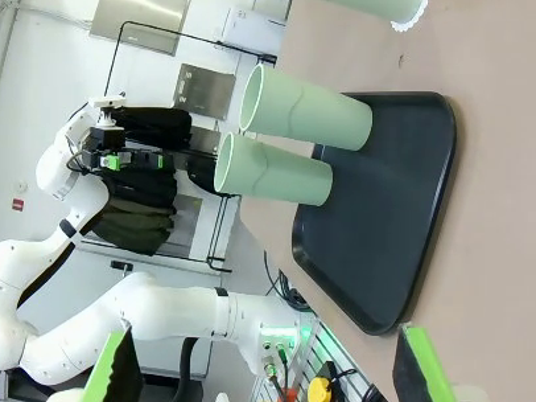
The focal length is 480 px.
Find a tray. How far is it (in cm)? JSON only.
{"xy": [362, 243], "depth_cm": 57.2}
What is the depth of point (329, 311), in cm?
62.1
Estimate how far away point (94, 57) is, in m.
4.054
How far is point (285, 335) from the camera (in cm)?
98.9
